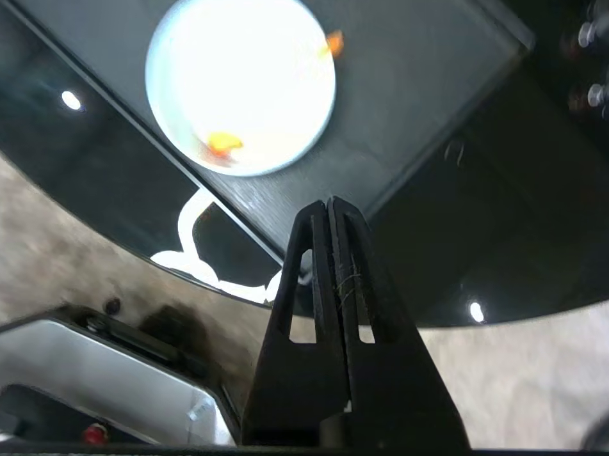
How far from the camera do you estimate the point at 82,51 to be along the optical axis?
0.971 ft

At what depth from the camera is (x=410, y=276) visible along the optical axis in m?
0.320

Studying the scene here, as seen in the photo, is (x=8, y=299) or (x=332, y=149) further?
(x=8, y=299)

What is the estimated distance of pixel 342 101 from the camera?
0.306 metres

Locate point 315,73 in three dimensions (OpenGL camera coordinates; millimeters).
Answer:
(7, 102, -272)

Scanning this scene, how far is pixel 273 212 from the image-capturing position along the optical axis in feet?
1.023

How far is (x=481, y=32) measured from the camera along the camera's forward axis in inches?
11.90

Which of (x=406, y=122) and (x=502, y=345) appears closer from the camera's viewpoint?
(x=406, y=122)

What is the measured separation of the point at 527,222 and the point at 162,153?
0.927 ft

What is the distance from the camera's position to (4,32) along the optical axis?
29.7 centimetres

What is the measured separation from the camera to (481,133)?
0.312 m

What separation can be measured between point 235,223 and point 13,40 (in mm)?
213

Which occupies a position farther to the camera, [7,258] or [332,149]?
[7,258]

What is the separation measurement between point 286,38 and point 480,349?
2.284 feet

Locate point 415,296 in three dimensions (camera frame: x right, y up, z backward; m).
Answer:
(0.086, -0.053, -0.321)

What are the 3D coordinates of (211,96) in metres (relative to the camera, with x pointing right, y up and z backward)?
(-0.066, 0.094, -0.291)

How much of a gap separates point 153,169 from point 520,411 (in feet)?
2.633

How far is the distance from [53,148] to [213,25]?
0.151 meters

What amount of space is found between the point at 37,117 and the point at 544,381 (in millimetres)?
883

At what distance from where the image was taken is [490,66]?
30.5cm

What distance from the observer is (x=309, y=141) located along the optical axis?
0.274 m
